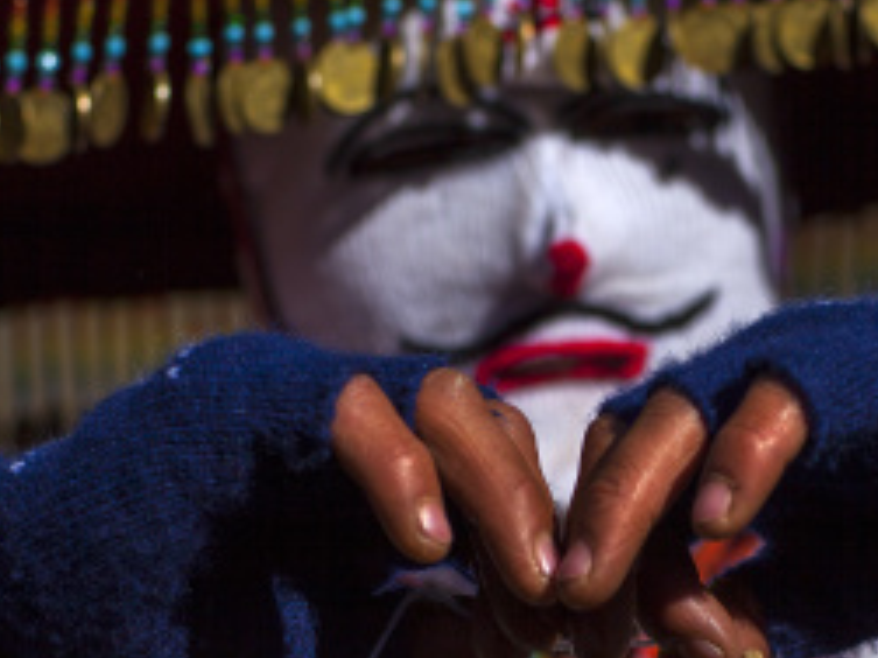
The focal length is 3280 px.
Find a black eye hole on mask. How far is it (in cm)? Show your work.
Pixel: (425, 138)
Edge pixels: (330, 155), (526, 120)
Apparent size = √((526 - 330)² + (155 - 120)²) = 199 px
True size ≈ 6.6 cm
Distance from the camera = focal length · true size / apparent size = 3280 · 6.6 / 199 = 108.8 cm
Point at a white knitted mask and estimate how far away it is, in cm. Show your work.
Pixel: (519, 236)
Edge pixels: (253, 236), (771, 236)
Apparent size = 771 - 253 = 518 px
True size ≈ 17.1 cm
Distance from the camera = focal length · true size / apparent size = 3280 · 17.1 / 518 = 108.3 cm
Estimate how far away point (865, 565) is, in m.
0.84
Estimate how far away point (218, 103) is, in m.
1.08
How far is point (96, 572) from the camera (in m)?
0.80
